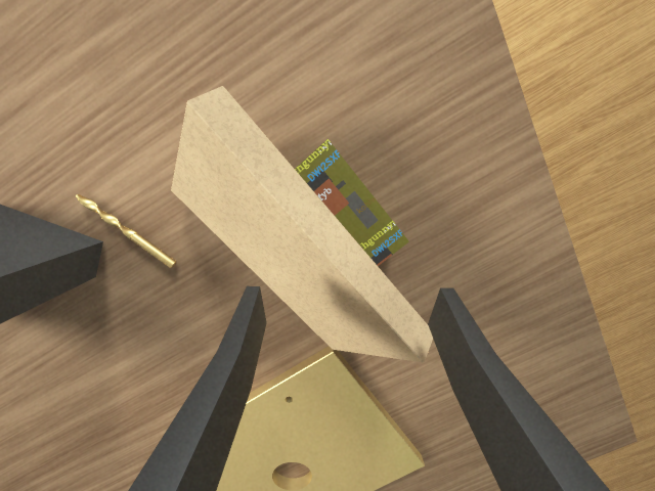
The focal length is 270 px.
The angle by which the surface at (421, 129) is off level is 0°.
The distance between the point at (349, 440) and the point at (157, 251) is 221 mm.
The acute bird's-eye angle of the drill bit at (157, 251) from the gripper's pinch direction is 42°.
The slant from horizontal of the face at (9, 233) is 90°.
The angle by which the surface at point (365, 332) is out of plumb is 44°.
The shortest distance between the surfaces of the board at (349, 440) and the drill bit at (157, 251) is 121 mm.
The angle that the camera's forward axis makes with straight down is 16°.
